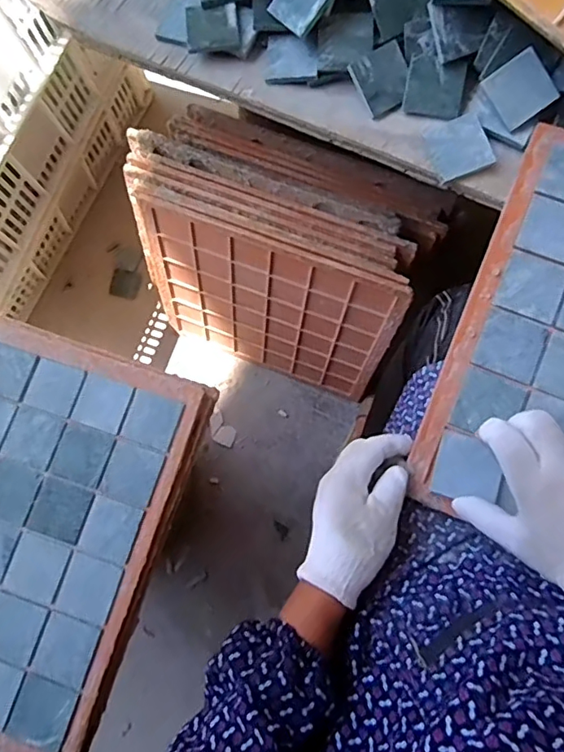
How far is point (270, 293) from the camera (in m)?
0.747
